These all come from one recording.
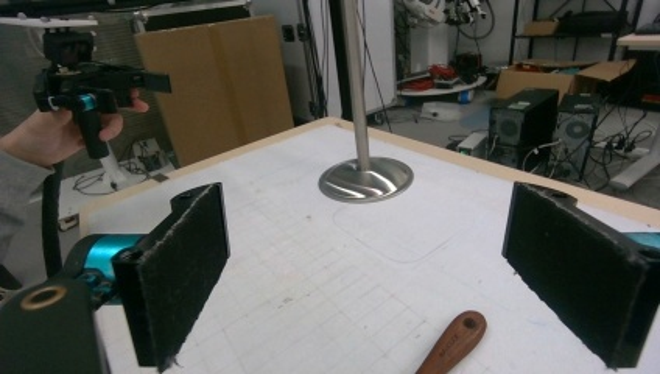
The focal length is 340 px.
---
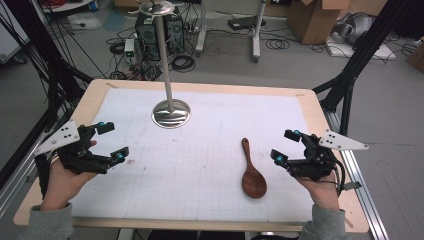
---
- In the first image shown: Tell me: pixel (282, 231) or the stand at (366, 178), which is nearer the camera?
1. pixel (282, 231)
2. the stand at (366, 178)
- 1
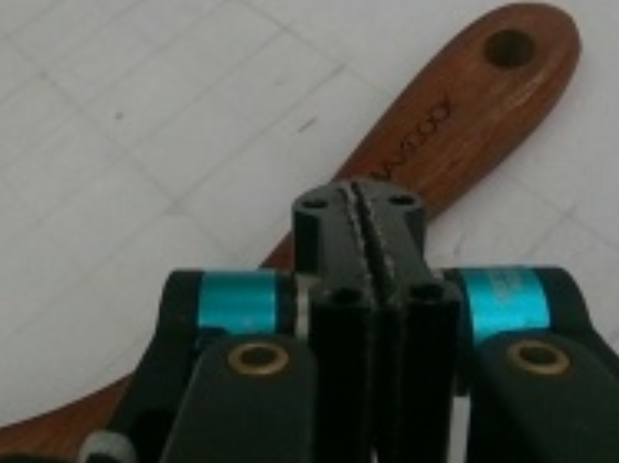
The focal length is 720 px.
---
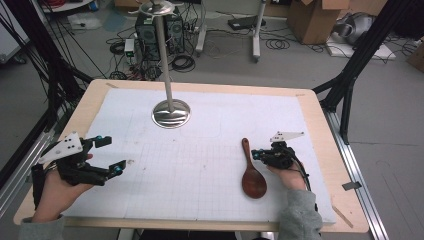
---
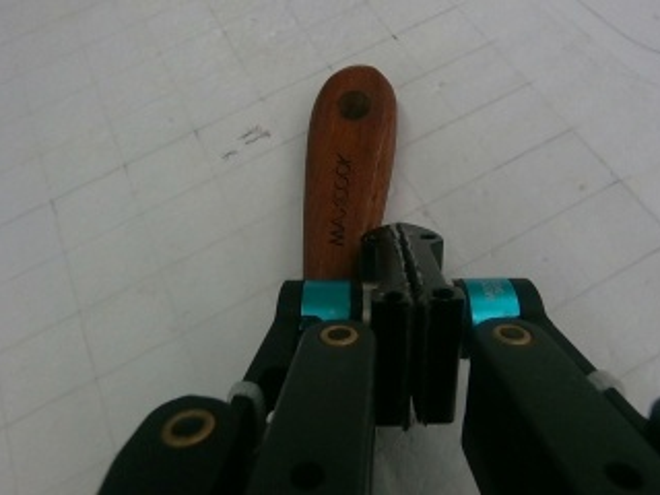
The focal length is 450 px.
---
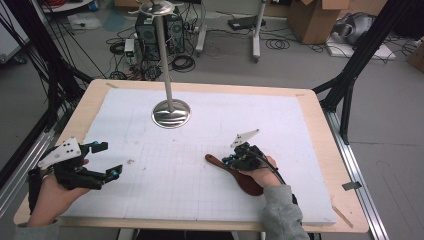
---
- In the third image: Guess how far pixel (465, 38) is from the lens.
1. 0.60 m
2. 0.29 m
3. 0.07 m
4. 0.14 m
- 4
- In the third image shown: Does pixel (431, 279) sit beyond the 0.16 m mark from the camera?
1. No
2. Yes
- 1
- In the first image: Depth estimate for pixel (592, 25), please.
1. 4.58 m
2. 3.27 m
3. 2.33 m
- 3
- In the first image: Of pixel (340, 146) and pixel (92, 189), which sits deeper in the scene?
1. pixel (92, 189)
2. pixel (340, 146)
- 1
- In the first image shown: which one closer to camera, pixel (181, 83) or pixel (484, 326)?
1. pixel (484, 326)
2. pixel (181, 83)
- 1
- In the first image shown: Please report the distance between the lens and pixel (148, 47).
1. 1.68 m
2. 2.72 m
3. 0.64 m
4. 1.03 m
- 1
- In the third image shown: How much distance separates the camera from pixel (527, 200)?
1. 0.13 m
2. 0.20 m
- 1
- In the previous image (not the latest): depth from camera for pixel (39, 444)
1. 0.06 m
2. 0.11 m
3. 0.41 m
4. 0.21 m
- 2
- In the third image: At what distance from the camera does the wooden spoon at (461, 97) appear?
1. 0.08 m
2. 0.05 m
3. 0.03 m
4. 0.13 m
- 4
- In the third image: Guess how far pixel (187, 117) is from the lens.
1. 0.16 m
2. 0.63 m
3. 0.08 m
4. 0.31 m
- 1
